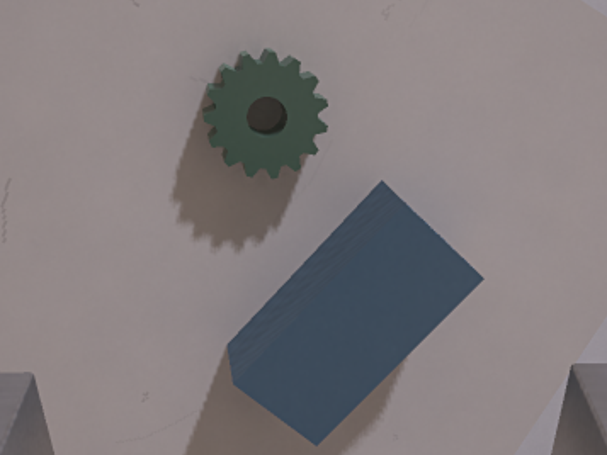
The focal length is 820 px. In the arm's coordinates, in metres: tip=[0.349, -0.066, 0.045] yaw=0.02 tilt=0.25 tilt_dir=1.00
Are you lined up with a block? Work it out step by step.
Block: pixel (349, 314)
Spot straight below the gripper: (257, 261)
Error right in the image ≈ 0.022 m
Error up in the image ≈ -0.007 m
Image right, in the arm's axes = (cos(yaw), sin(yaw)) = (cos(0.02), sin(0.02)) = (1.000, 0.020)
Image up, in the arm's axes = (-sin(yaw), cos(yaw)) = (-0.020, 1.000)
Move = error right × image right + error up × image up = 0.022 × (1.000, 0.020) + (-0.007) × (-0.020, 1.000) = (0.022, -0.007) m
Goal = tip + move = (0.349, -0.066) + (0.022, -0.007) = (0.371, -0.073) m
Length of the move = √(0.022² + (-0.007)²) = 0.023 m
Lined up (within 0.02 m)? 0.023 ≥ 0.02, so no
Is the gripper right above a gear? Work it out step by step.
Gear: pixel (276, 138)
Spot straight below the gripper: (257, 261)
Error right in the image ≈ 0.006 m
Error up in the image ≈ 0.036 m
Image right, in the arm's axes = (cos(yaw), sin(yaw)) = (cos(0.02), sin(0.02)) = (1.000, 0.020)
Image up, in the arm's axes = (-sin(yaw), cos(yaw)) = (-0.020, 1.000)
Move = error right × image right + error up × image up = 0.006 × (1.000, 0.020) + 0.036 × (-0.020, 1.000) = (0.005, 0.036) m
Goal = tip + move = (0.349, -0.066) + (0.005, 0.036) = (0.354, -0.030) m
Length of the move = √(0.005² + 0.036²) = 0.036 m
Lined up (within 0.02 m)? 0.036 ≥ 0.02, so no
